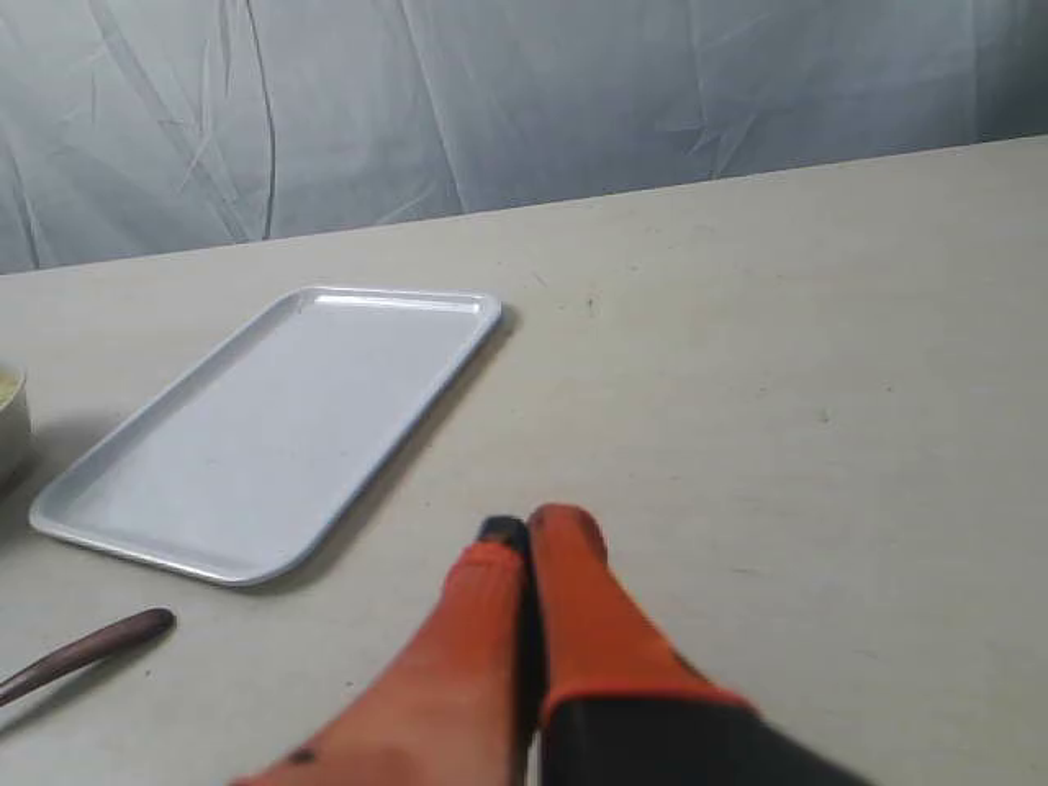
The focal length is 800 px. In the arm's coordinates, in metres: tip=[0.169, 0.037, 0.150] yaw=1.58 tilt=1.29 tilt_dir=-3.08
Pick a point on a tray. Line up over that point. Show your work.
Tray: pixel (277, 429)
Going straight down, the gripper lands: below the picture
Gap right in the picture ≈ -0.177 m
Gap up in the picture ≈ 0.284 m
Picture right, in the arm's axes = (cos(yaw), sin(yaw)) = (cos(1.58), sin(1.58)) = (-0.009, 1.000)
Picture up, in the arm's axes = (-sin(yaw), cos(yaw)) = (-1.000, -0.009)
Move = gap right × picture right + gap up × picture up = -0.177 × (-0.009, 1.000) + 0.284 × (-1.000, -0.009) = (-0.282, -0.180) m
Target = tip + move = (0.169, 0.037) + (-0.282, -0.180) = (-0.113, -0.143) m
Length of the move = √((-0.282)² + (-0.180)²) = 0.335 m
Lined up before the move (within 0.02 m)? 0.335 ≥ 0.02, so no
